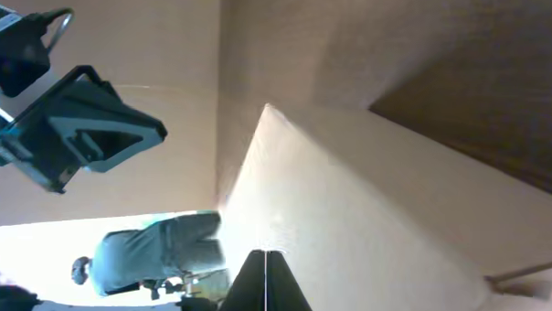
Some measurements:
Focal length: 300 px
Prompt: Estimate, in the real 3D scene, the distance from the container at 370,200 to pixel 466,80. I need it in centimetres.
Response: 12.6 centimeters

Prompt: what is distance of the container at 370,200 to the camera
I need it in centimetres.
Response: 12.2 centimeters

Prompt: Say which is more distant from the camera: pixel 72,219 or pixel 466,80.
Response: pixel 72,219

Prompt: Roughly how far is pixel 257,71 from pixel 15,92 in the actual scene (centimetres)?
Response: 39.7 centimeters

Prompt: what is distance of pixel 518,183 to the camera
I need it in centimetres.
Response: 16.1 centimeters

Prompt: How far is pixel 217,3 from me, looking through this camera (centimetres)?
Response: 82.1 centimeters

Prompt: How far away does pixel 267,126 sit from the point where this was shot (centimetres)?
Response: 22.5 centimeters

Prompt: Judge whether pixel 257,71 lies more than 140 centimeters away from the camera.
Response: no

